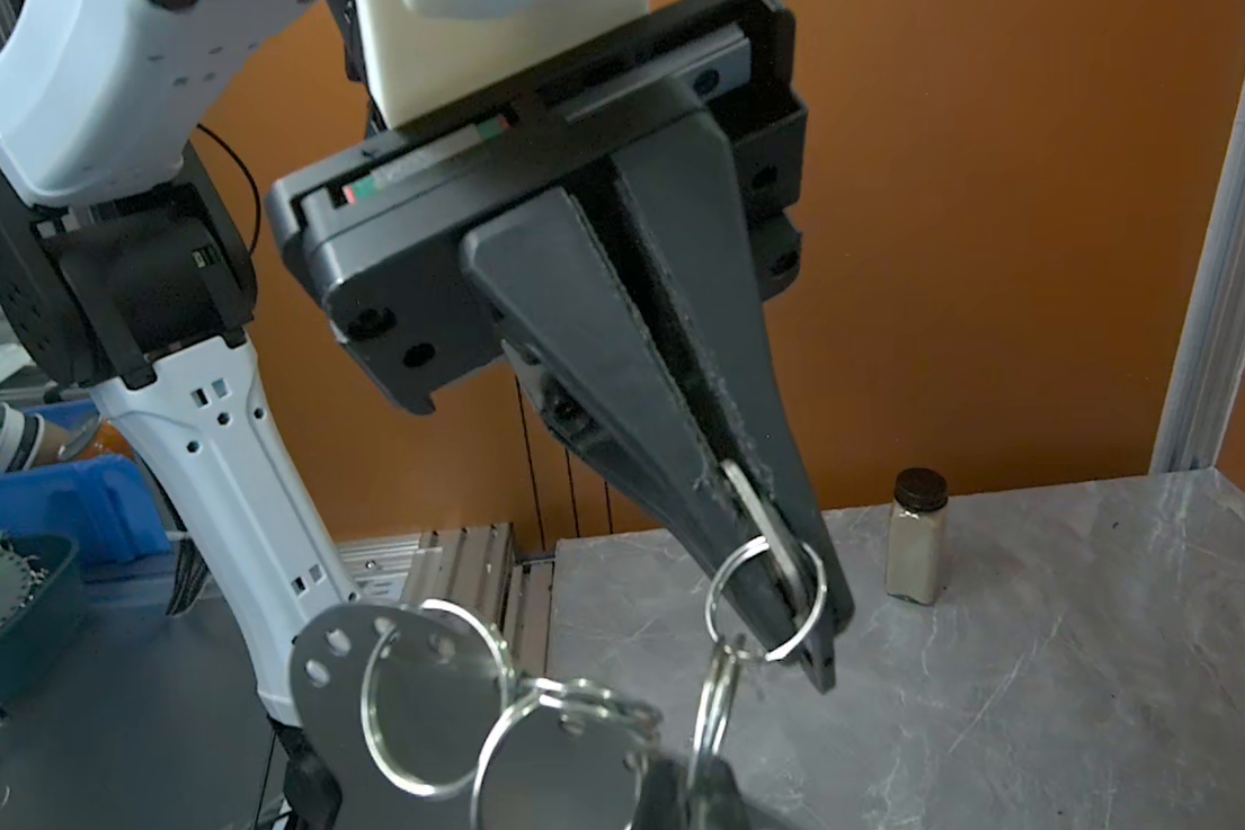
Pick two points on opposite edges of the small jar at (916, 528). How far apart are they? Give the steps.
True span ~ 11.2 cm
Edges: (911, 601), (921, 468)
Span in pixels = sqrt((921 - 911)**2 + (601 - 468)**2) = 133 px
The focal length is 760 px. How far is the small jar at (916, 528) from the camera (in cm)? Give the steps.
Distance = focal length * true span / span in pixels = 760 * 11.2 / 133 = 64.0 cm
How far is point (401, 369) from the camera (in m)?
0.147
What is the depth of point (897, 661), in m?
0.611
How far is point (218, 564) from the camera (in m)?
0.402
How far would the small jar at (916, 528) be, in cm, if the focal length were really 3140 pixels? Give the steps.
Distance = focal length * true span / span in pixels = 3140 * 11.2 / 133 = 264.4 cm
